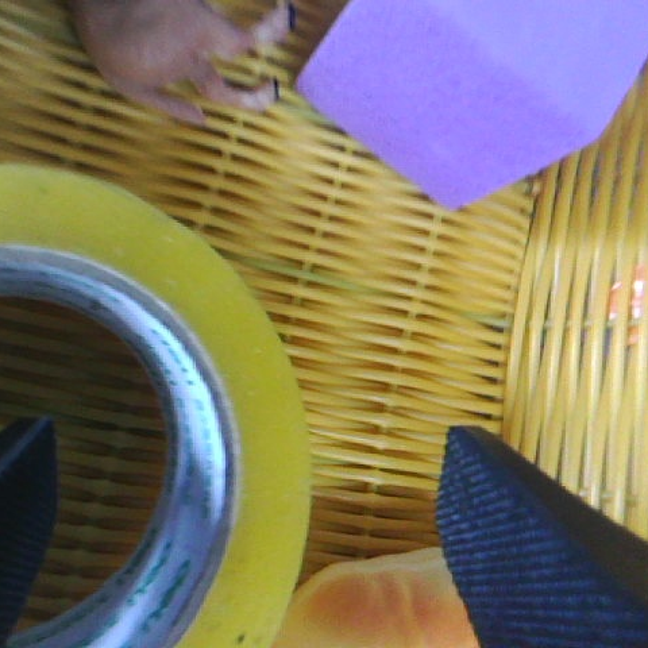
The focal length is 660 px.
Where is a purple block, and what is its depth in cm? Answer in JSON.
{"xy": [469, 95], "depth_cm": 14.8}
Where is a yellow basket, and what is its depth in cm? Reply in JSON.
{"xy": [496, 316], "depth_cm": 20.0}
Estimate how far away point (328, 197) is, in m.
0.188
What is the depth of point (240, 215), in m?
0.179
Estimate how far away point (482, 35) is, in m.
0.135
